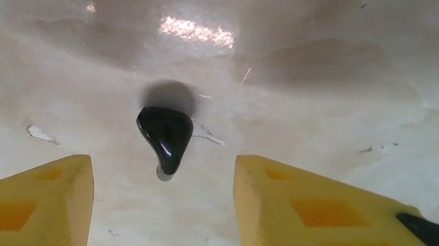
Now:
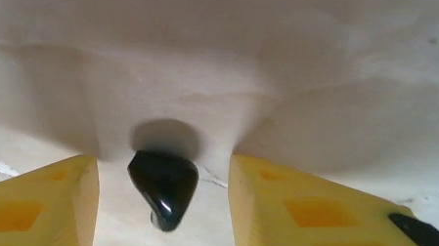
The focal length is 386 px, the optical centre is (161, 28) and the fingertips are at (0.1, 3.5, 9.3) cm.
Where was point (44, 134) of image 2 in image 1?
[70, 98]
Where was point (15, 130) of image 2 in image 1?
[47, 95]
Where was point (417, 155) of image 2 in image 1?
[367, 106]
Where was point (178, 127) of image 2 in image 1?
[177, 86]
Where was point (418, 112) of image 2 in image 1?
[362, 67]
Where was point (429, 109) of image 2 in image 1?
[369, 63]
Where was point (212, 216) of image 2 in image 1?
[210, 174]
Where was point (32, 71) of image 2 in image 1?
[62, 42]
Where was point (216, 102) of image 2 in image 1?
[206, 64]
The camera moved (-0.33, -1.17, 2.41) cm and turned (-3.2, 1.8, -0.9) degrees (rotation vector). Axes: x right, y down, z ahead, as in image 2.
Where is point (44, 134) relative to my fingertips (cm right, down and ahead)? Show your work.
Match in image 1: (70, 98)
Lens distortion: small
Without the rotation = (70, 98) rotated by (3.2, -1.8, 0.9) degrees = (57, 75)
Shift in y = 75 - 134 = -59 px
Pixels from centre = 75 - 28 = 47 px
Depth = (focal length × move down - pixels from centre × move ahead) / shift = (386 × (-1.17) - 47 × 2.41) / (-59) = (-451.62 - 113.27) / (-59) = -564.89 / (-59) = 9.6 cm
Right of the camera = (x - centre x) × depth / focal length = (44 - 161) × 9.6 / 386 = -2.9 cm
Down from the camera = (y - centre y) × depth / focal length = (134 - 28) × 9.6 / 386 = 2.6 cm
From the fingertips = (right, down, depth) - fingertips = (-2.9, 2.6, 9.6) - (0.1, 3.5, 9.3) = (-3.0, -0.9, 0.3) cm
Between the fingers? maybe
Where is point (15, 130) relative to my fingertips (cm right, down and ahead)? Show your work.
Match in image 1: (47, 95)
Lens distortion: small
Without the rotation = (47, 95) rotated by (3.2, -1.8, 0.9) degrees = (34, 72)
Shift in y = 72 - 130 = -58 px
Pixels from centre = 72 - 28 = 44 px
Depth = (focal length × move down - pixels from centre × move ahead) / shift = (386 × (-1.17) - 44 × 2.41) / (-58) = (-451.62 - 106.04) / (-58) = -557.66 / (-58) = 9.6 cm
Right of the camera = (x - centre x) × depth / focal length = (15 - 161) × 9.6 / 386 = -3.6 cm
Down from the camera = (y - centre y) × depth / focal length = (130 - 28) × 9.6 / 386 = 2.5 cm
From the fingertips = (right, down, depth) - fingertips = (-3.6, 2.5, 9.6) - (0.1, 3.5, 9.3) = (-3.7, -1.0, 0.3) cm
Between the fingers? maybe
